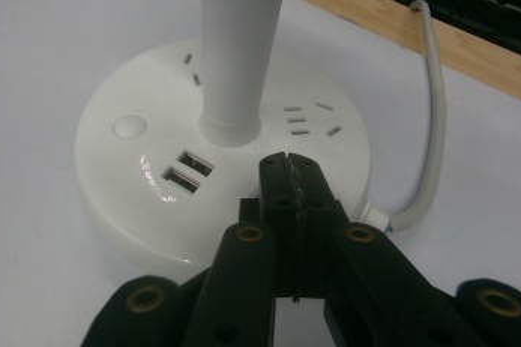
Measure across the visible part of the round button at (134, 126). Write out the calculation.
Real size ≈ 1.2 cm
Endpoints: (113, 126), (146, 126)
Size in pixels = 146 − 113 = 33 px
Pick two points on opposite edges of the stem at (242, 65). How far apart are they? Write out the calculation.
Real size ≈ 2.2 cm
Endpoints: (200, 64), (268, 67)
Size in pixels = √((268 − 200)² + (67 − 64)²) = 68 px
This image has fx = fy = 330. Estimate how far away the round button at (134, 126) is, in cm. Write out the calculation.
Depth = focal length × real size / size in pixels = 330 × 1.2 / 33 = 12.0 cm
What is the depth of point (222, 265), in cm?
6.3
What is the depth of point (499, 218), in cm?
15.8
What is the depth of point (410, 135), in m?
0.183
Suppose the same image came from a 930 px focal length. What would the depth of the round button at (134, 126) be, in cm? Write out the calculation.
Depth = focal length × real size / size in pixels = 930 × 1.2 / 33 = 33.8 cm
